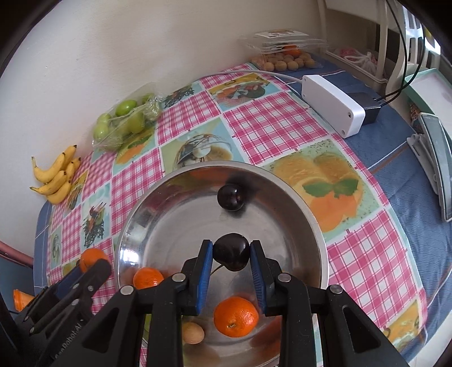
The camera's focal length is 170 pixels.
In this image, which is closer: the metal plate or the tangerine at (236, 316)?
the tangerine
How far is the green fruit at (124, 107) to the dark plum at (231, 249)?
about 378 millimetres
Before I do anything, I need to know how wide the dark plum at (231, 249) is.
about 27 millimetres
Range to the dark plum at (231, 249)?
about 115 millimetres
